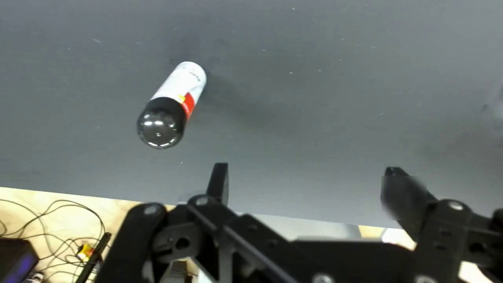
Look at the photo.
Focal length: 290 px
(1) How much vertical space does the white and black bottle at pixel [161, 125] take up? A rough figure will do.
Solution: about 8 inches
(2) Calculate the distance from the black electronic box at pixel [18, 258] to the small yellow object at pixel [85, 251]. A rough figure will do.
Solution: about 17 inches
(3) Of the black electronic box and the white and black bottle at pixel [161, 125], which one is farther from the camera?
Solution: the black electronic box
